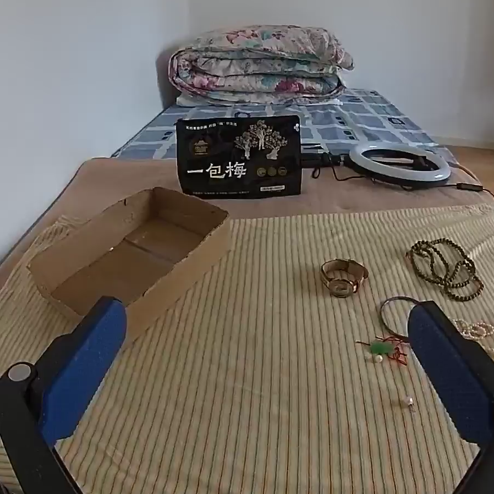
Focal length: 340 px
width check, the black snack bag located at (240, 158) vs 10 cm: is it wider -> Yes.
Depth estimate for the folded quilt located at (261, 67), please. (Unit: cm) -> 127.5 cm.
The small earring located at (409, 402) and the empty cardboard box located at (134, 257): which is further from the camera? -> The empty cardboard box.
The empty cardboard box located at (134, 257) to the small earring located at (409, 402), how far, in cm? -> 41.1 cm.
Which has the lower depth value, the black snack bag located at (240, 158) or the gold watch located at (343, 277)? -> The gold watch.
